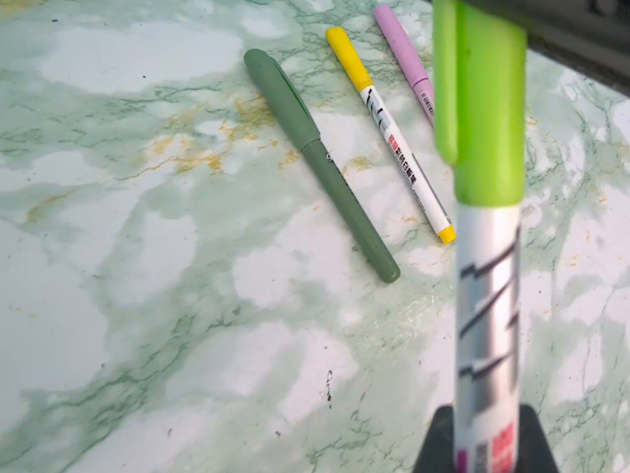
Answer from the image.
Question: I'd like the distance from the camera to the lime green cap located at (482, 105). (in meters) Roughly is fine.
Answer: 0.06 m.

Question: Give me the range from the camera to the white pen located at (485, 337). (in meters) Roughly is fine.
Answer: 0.07 m.

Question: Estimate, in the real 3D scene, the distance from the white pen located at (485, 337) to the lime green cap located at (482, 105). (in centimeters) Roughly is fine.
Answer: 3 cm.

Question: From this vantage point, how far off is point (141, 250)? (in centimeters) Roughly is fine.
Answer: 24 cm.

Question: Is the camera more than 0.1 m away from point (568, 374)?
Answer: Yep.

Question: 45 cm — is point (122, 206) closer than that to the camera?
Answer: Yep.

